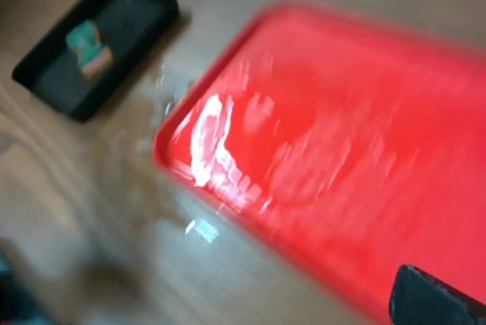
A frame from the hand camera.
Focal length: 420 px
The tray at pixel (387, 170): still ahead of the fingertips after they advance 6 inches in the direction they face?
Yes

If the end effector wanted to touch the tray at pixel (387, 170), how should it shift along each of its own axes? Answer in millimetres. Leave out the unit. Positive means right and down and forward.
(205, 148, 311)

